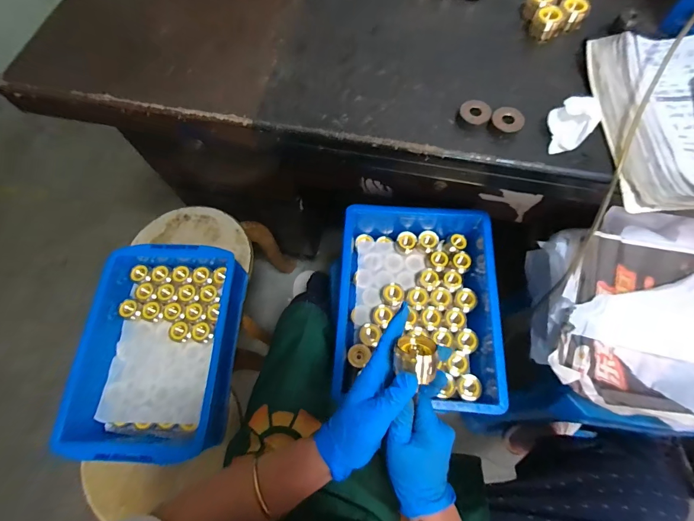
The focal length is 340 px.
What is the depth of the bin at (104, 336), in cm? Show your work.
Edges: (147, 244), (147, 463)
Physical size ~ 40.4 cm
Size in the image = 463 - 244 = 219 px
Depth = focal length * physical size / size in the image = 340 * 40.4 / 219 = 62.7 cm
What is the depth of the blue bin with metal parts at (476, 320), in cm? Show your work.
Edges: (434, 208), (435, 408)
Physical size ~ 36.2 cm
Size in the image = sqrt((435 - 434)**2 + (408 - 208)**2) = 200 px
Depth = focal length * physical size / size in the image = 340 * 36.2 / 200 = 61.5 cm
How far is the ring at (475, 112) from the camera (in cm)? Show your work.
Edges: (458, 112), (492, 112)
Physical size ~ 4.4 cm
Size in the image = 492 - 458 = 34 px
Depth = focal length * physical size / size in the image = 340 * 4.4 / 34 = 44.0 cm
